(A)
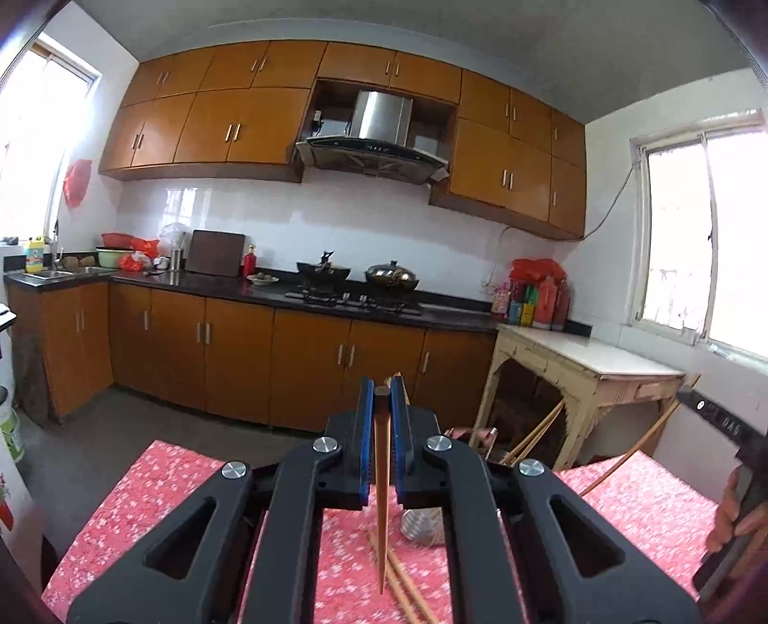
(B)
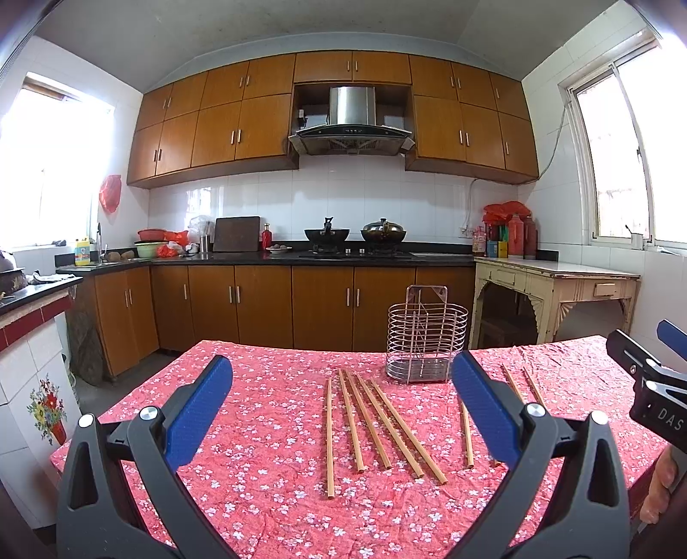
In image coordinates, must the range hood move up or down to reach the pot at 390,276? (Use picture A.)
Down

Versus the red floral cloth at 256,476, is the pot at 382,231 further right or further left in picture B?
Right

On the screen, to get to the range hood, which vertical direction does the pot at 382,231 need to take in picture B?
Up

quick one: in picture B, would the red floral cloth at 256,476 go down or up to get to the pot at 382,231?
Up

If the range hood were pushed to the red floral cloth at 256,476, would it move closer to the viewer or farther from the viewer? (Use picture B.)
Closer

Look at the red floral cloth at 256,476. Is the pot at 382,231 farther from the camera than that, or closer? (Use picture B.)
Farther

